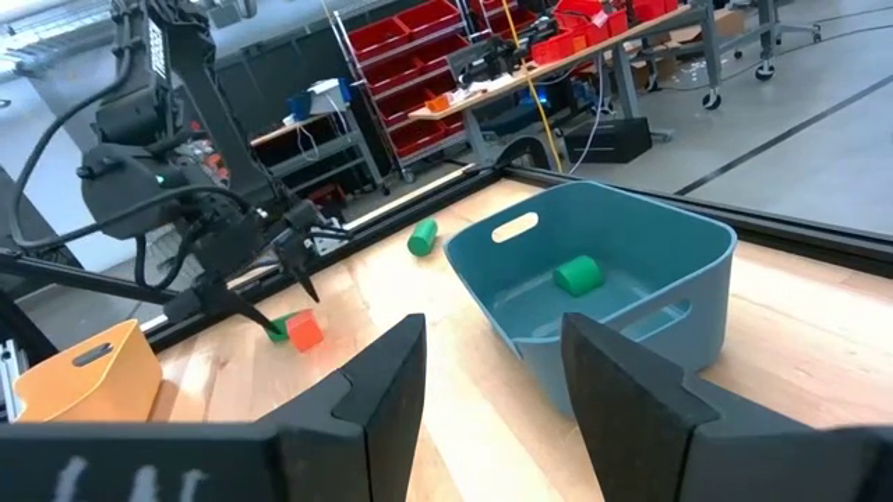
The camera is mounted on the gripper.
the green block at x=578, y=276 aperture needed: 4 centimetres
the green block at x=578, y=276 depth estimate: 39 centimetres
